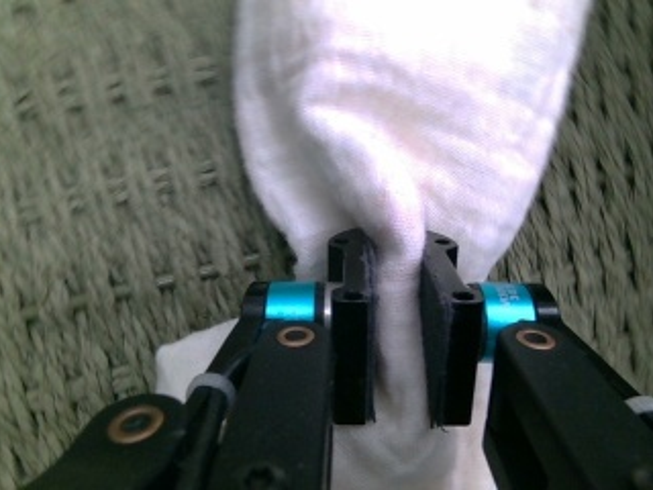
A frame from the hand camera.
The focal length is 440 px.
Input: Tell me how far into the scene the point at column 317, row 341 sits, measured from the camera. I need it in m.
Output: roughly 0.070 metres
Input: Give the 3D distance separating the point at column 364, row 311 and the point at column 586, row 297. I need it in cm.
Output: roughly 8.2 centimetres
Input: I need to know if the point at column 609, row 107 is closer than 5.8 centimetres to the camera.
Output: no
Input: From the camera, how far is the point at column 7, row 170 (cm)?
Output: roughly 10.5 centimetres
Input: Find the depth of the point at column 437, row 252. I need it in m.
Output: roughly 0.091 metres
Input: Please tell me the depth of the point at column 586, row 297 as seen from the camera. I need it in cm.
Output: roughly 12.4 centimetres
